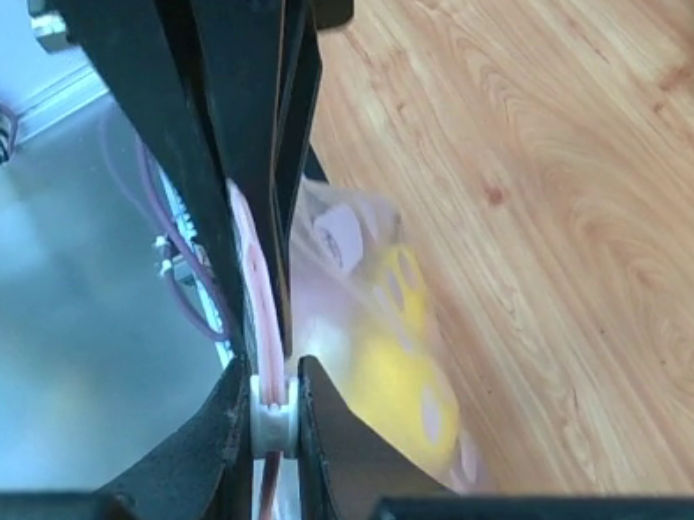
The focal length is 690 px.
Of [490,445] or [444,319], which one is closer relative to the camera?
[490,445]

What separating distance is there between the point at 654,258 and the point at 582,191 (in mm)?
75

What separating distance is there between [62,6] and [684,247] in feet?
1.610

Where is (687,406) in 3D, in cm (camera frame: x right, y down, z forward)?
(22.0, 9.5, 45.8)

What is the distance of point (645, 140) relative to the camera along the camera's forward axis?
55.0 centimetres

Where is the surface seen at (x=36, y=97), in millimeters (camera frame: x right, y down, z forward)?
(-364, -190, 773)

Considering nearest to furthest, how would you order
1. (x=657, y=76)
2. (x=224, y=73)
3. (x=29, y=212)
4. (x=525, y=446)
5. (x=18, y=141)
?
1. (x=224, y=73)
2. (x=525, y=446)
3. (x=657, y=76)
4. (x=29, y=212)
5. (x=18, y=141)

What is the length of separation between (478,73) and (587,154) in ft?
0.420

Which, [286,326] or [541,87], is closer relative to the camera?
[286,326]

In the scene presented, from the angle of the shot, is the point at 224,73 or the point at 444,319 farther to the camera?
the point at 444,319

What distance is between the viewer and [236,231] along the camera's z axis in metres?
0.133

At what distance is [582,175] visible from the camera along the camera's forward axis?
55.2cm

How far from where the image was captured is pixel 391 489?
7.8 cm

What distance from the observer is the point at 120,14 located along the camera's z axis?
10.8 cm

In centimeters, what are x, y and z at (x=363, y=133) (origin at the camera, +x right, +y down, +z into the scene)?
(1.4, -11.5, 63.0)

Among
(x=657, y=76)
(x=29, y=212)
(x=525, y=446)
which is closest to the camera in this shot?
(x=525, y=446)

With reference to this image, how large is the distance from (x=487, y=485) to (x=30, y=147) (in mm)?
605

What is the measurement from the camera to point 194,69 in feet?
0.398

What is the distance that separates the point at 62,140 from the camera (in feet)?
2.428

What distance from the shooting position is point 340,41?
0.688 m

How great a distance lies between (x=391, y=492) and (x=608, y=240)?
0.484 m

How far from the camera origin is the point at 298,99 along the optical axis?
0.167 meters
